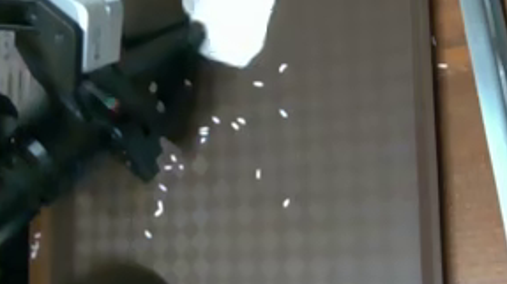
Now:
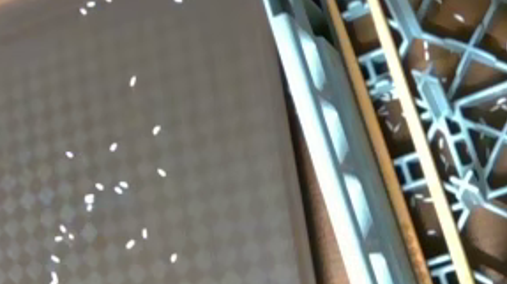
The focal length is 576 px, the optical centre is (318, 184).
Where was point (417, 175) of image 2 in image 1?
out of view
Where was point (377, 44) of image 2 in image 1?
out of view
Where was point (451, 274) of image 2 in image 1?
out of view
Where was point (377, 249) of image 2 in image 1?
out of view
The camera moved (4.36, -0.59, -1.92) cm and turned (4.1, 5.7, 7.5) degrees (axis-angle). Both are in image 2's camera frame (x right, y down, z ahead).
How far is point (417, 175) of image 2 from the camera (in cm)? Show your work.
Match in image 1: out of view, so can't triangulate
Depth by eye ~ 33.3 cm
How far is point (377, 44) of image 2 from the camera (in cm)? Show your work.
Match in image 1: out of view, so can't triangulate
Depth by eye ~ 34.9 cm
